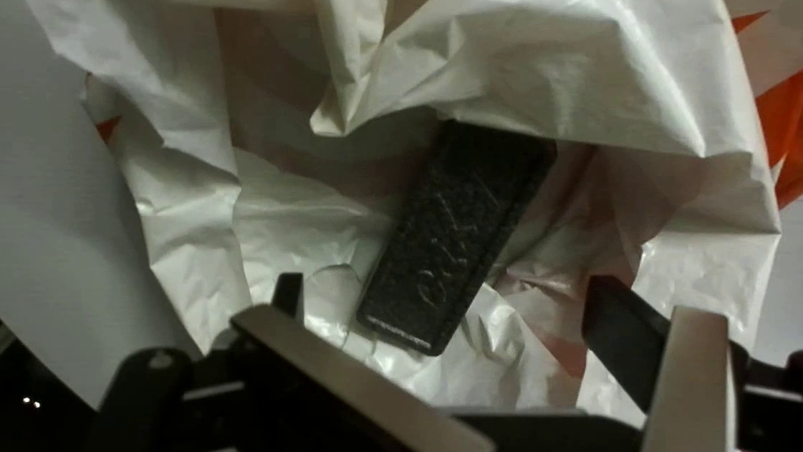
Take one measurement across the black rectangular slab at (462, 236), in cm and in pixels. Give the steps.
Physical span ~ 5.0 cm
Endpoints: (403, 207), (499, 255)
Span in pixels = sqrt((499 - 403)**2 + (255 - 207)**2) = 107 px
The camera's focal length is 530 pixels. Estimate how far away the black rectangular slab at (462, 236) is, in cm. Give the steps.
Distance = focal length * physical span / span in pixels = 530 * 5.0 / 107 = 24.8 cm
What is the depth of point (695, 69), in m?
0.178
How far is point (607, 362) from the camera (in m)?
0.149
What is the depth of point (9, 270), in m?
0.393
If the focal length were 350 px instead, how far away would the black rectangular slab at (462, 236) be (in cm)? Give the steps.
Distance = focal length * physical span / span in pixels = 350 * 5.0 / 107 = 16.4 cm
